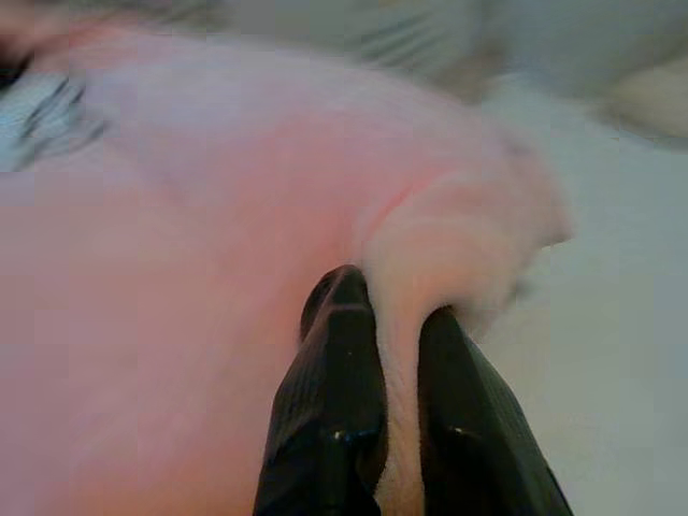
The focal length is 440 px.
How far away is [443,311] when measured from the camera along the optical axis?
76mm

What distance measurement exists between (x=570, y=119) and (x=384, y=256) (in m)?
0.879

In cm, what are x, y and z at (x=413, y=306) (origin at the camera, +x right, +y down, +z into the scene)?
(1.1, 0.8, 6.9)

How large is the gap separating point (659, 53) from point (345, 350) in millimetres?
1060

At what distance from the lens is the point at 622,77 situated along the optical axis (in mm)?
806

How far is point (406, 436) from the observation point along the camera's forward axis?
6.1 cm

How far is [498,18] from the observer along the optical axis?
958 millimetres

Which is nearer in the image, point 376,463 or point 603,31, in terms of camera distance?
point 376,463

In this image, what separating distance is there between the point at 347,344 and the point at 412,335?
11 millimetres

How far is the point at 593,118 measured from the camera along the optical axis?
829mm

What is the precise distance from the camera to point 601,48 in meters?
0.904

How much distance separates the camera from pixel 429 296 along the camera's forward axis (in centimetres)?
7.0

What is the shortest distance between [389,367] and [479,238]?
0.037 meters

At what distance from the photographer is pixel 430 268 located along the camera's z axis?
7.3cm

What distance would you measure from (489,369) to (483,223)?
1.57 inches

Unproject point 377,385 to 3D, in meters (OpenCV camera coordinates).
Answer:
(0.005, 0.018, 0.059)

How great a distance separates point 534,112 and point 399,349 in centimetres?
87.1

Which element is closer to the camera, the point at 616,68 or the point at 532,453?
the point at 532,453

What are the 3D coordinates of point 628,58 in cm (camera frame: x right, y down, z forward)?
(56.0, -38.5, 86.0)

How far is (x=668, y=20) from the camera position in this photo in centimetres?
84.0
